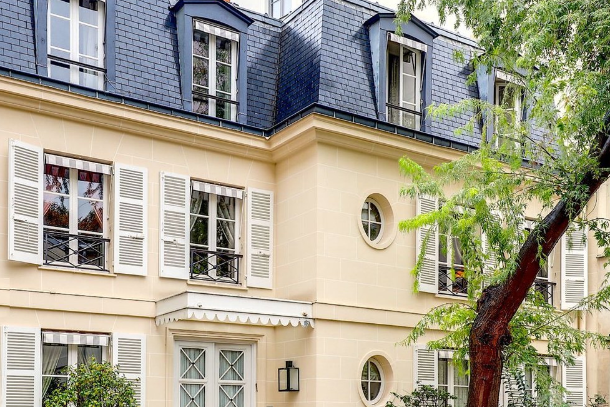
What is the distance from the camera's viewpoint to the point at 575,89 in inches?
366

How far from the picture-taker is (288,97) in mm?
13500

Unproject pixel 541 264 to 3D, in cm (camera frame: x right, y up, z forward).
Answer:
(266, -70, 1018)

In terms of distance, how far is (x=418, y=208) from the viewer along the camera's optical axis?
1348cm

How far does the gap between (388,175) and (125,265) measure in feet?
13.6

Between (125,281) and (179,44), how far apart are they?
3.53m

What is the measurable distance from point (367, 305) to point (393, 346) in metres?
0.79

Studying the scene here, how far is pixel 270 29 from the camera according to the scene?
14.2m

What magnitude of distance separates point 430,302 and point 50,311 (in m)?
5.73

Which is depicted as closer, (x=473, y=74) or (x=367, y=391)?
(x=473, y=74)

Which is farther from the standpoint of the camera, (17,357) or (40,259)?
(40,259)

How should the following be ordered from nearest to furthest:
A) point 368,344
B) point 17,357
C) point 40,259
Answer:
point 17,357
point 40,259
point 368,344

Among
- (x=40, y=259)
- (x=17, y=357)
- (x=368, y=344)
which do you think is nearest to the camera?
(x=17, y=357)

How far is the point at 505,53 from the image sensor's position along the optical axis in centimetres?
1027

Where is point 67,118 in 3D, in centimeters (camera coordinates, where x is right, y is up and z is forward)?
(-306, 109, 1135)

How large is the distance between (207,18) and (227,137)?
5.91 feet

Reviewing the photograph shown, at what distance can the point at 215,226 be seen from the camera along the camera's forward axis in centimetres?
1274

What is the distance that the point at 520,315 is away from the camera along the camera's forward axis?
35.9 ft

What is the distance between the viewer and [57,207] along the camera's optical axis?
37.1 ft

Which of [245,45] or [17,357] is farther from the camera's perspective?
[245,45]

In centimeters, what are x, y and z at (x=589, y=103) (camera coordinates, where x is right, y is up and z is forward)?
(291, 102, 931)

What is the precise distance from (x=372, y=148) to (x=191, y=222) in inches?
111

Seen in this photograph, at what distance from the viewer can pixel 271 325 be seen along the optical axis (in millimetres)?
12214
